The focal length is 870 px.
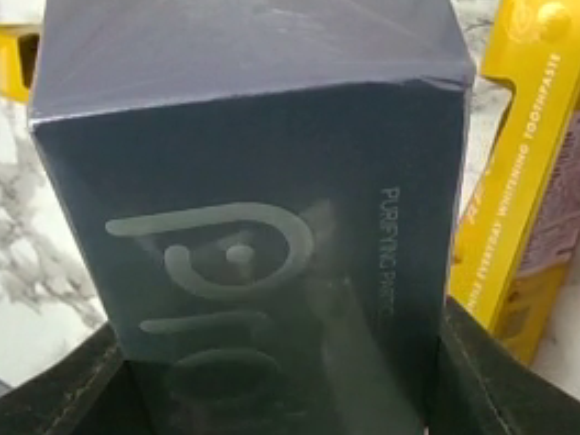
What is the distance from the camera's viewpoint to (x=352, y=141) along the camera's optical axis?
86 mm

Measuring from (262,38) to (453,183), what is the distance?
0.026 m

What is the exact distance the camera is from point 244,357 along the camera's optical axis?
0.114m

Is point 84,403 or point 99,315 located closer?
point 84,403

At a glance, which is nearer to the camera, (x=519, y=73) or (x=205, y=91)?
(x=205, y=91)

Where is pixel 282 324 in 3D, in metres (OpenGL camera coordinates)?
(-0.001, -0.013, -0.109)

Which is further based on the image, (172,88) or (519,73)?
(519,73)

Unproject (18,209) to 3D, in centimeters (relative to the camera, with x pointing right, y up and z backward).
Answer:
(-18.3, 0.5, -59.4)

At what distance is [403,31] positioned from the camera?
84 millimetres

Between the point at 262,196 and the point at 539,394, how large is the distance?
3.9 cm

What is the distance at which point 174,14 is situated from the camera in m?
0.089

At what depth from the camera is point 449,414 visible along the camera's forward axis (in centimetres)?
11.2

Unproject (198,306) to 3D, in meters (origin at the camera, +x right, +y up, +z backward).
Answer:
(-0.011, -0.011, -0.105)

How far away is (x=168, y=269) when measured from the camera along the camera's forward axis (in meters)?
0.099

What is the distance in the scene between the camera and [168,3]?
90 millimetres

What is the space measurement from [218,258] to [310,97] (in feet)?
0.083

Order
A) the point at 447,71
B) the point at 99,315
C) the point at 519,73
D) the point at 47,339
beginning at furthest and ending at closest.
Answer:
1. the point at 47,339
2. the point at 99,315
3. the point at 519,73
4. the point at 447,71

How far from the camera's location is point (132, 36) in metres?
0.087

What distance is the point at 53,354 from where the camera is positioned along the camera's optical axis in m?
0.589

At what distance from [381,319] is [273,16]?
0.043m

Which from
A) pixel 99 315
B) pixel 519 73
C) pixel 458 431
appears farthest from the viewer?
pixel 99 315

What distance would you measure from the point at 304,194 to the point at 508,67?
0.165 m

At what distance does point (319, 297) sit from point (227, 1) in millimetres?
38
